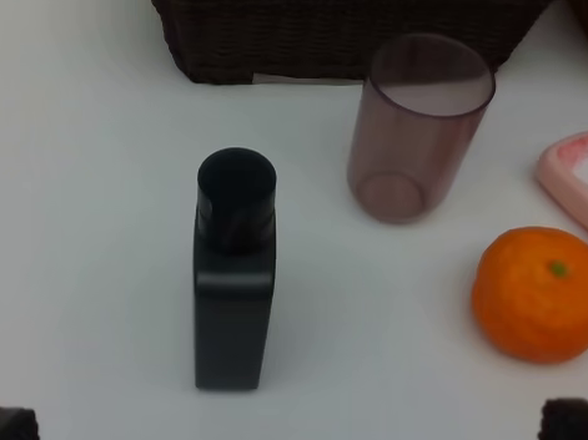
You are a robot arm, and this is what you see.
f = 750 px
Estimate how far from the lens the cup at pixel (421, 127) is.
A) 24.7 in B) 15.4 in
B
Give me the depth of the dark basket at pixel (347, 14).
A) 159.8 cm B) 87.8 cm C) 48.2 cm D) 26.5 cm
C
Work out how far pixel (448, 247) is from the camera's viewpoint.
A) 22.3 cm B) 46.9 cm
B
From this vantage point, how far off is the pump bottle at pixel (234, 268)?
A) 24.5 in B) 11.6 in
B
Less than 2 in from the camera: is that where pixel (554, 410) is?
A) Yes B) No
B
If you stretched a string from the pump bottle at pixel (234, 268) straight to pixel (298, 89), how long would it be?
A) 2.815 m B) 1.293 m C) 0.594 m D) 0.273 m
D
